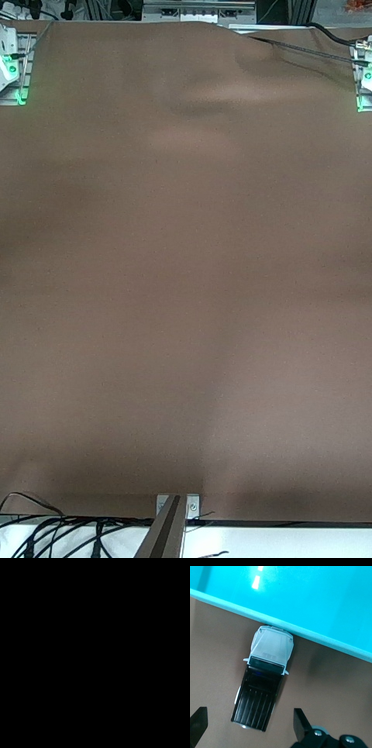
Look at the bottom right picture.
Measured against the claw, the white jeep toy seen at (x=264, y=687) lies right.
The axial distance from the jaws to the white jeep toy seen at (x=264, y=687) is 0.007 m.
